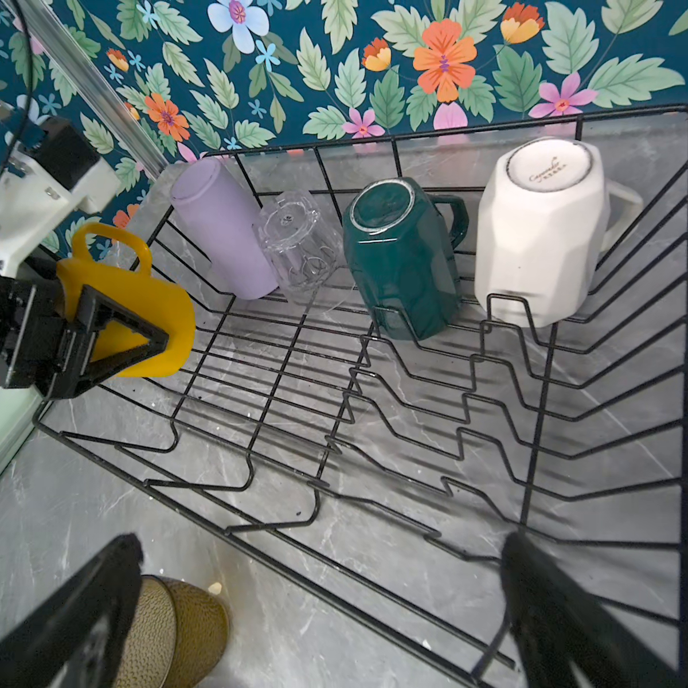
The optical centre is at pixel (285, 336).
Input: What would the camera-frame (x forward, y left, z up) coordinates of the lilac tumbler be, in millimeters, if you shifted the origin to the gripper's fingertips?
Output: 268, 93, 161
